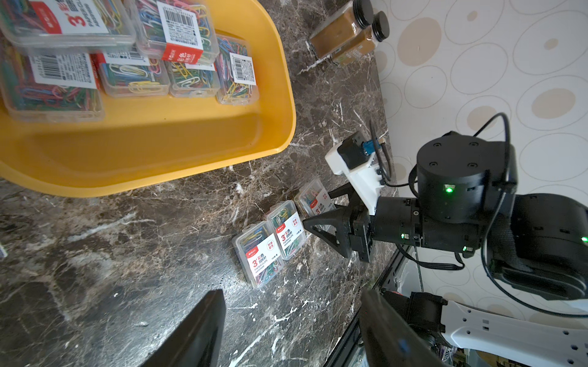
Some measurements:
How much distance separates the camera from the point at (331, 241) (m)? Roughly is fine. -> 0.29 metres
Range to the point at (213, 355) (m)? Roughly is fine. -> 0.08 metres
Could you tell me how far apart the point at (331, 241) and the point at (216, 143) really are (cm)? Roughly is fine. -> 20 centimetres
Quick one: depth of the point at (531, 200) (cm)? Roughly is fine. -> 20 centimetres
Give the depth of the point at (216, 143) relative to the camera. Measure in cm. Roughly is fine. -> 25 centimetres
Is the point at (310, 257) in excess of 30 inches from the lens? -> No
